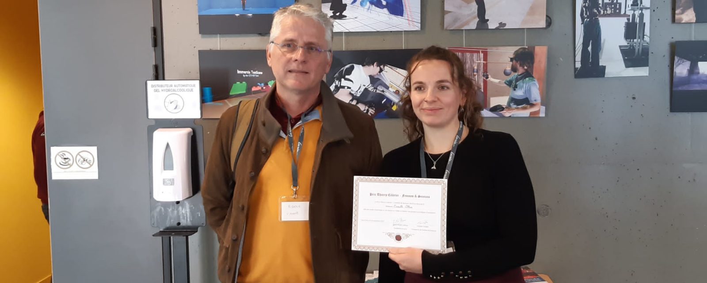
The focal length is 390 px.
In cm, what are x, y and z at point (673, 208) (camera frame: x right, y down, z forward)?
(199, 41, 242)

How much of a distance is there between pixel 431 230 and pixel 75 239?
97.8 inches

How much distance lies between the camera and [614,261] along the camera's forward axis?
2.46 m

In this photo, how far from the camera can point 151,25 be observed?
2.46 meters

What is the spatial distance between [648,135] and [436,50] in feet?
6.03

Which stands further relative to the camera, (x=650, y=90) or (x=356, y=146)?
(x=650, y=90)

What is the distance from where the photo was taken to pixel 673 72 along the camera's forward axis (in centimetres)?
236

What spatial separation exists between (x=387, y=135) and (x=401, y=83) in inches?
13.0

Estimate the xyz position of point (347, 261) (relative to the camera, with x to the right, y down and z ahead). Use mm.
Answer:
(-26, 478, 1560)

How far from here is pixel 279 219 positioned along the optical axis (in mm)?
1493

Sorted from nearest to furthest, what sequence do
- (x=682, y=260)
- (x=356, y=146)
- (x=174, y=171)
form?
(x=356, y=146), (x=174, y=171), (x=682, y=260)

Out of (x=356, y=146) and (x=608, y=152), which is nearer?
(x=356, y=146)

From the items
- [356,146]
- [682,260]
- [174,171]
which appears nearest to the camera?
[356,146]

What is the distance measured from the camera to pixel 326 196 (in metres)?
1.50

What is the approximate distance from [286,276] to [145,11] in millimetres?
1958

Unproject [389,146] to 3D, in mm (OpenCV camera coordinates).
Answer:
(229, 32, 2449)

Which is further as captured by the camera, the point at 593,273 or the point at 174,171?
the point at 593,273

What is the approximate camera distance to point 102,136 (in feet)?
8.27

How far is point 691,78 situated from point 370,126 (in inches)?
82.6

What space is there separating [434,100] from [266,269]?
35.1 inches

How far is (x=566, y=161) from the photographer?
2.42 m

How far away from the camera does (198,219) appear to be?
216 cm

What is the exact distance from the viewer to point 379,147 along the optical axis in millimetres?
1719
